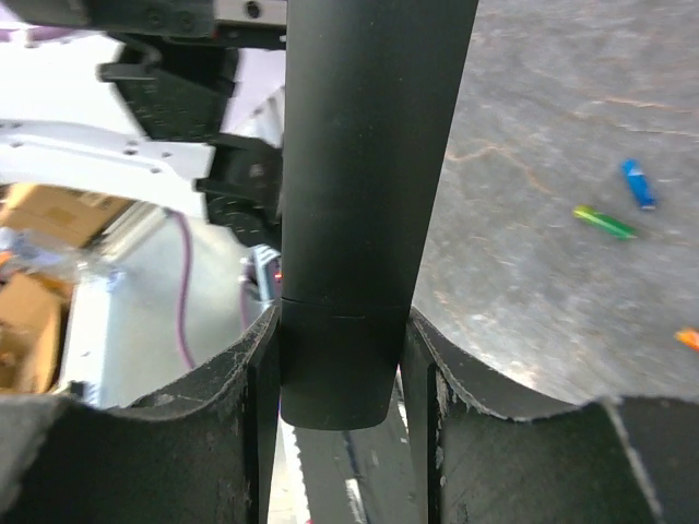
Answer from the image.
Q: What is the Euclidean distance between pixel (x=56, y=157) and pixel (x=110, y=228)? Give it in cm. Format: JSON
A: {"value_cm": 56.9}
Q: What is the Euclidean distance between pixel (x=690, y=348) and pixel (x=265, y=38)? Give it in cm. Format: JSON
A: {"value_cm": 29.5}
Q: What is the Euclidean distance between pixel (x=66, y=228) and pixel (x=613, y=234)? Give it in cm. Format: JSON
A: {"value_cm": 93.1}
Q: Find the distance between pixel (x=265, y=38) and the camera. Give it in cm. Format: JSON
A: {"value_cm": 16.8}
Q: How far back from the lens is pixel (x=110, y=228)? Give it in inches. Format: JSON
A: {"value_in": 34.0}
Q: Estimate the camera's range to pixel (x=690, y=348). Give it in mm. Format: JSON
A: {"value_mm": 259}
